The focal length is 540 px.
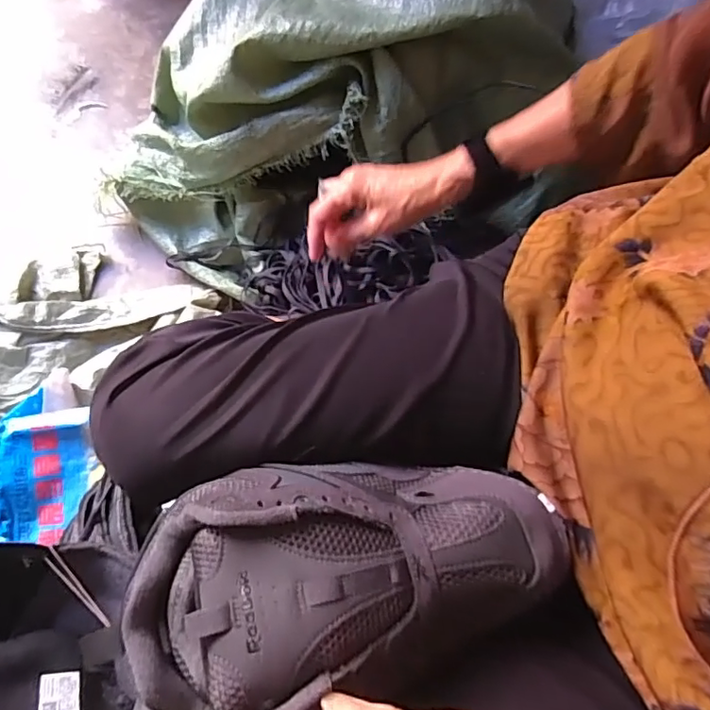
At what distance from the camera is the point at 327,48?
612 millimetres

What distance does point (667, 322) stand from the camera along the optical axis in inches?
12.78

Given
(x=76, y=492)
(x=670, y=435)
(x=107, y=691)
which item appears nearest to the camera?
(x=670, y=435)

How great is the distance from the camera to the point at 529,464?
0.359 metres

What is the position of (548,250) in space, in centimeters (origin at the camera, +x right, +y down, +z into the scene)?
(13.0, -7.6, 39.9)

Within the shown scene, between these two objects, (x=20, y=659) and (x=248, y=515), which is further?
(x=20, y=659)

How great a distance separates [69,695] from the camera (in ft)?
1.212

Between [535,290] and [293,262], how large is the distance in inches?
16.43

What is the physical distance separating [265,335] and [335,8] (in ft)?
1.544

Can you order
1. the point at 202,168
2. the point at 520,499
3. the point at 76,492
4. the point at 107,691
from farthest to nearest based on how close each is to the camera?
1. the point at 202,168
2. the point at 76,492
3. the point at 107,691
4. the point at 520,499

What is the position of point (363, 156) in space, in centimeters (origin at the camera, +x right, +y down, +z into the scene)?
(0.9, -26.6, 70.4)

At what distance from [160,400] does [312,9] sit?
545mm

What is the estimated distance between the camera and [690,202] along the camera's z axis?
0.344 meters

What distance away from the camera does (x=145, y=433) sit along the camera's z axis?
1.072 ft

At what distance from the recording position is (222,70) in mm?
618

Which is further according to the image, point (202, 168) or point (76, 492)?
point (202, 168)

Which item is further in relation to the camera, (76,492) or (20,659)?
(76,492)

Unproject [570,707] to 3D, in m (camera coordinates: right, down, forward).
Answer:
(0.109, 0.184, 0.345)

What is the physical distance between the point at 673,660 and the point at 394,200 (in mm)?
336

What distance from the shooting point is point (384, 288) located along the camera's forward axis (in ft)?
2.351

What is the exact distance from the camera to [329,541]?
0.989 ft

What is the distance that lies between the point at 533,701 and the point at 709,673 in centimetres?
8.5

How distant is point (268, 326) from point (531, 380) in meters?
0.175
